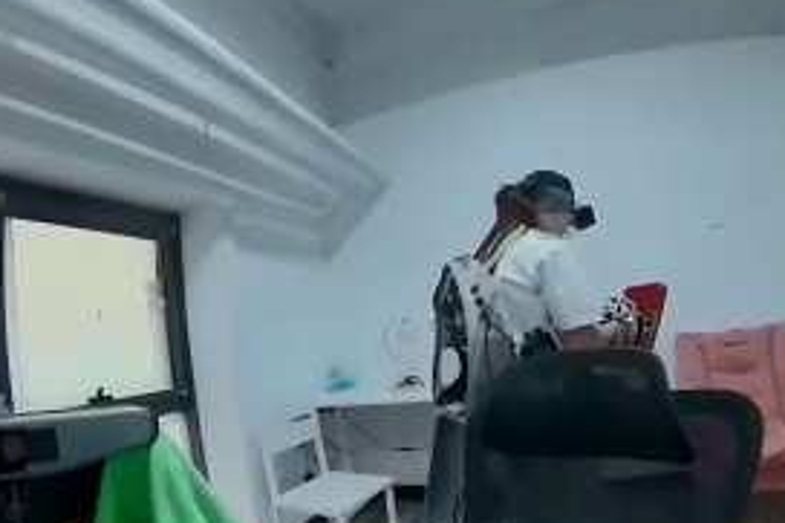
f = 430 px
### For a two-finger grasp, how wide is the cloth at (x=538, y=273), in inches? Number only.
9.1

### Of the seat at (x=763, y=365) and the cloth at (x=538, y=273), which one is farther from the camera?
seat

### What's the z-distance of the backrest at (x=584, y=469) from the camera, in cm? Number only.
67.2

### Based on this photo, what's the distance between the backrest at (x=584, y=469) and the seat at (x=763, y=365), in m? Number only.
1.967

